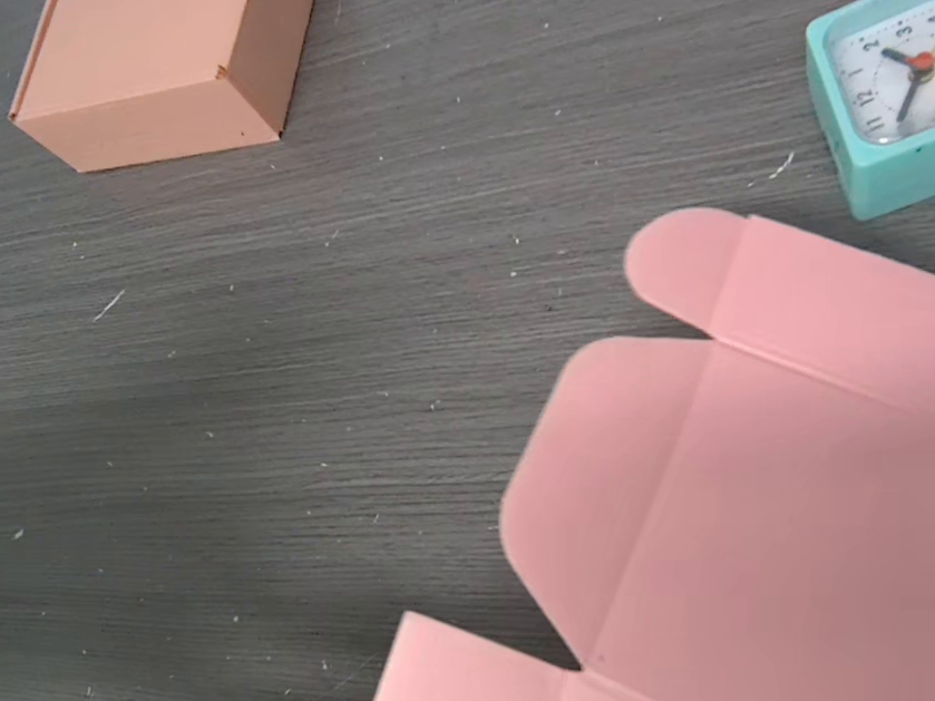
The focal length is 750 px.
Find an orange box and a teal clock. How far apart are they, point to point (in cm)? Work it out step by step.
Orange box: pixel (172, 29), depth ≈ 36.8 cm
Teal clock: pixel (929, 66), depth ≈ 23.2 cm
Gap in the image plane ≈ 31.7 cm
Depth gap = 36.8 - 23.2 = 13.6 cm
Total distance = √(gap in the image plane² + depth gap²) = √(31.7² + 13.6²) = 34.5 cm
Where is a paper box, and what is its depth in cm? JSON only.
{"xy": [899, 595], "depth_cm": 21.9}
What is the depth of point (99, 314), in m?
0.394
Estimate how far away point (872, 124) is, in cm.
23.4
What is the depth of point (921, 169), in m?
0.237
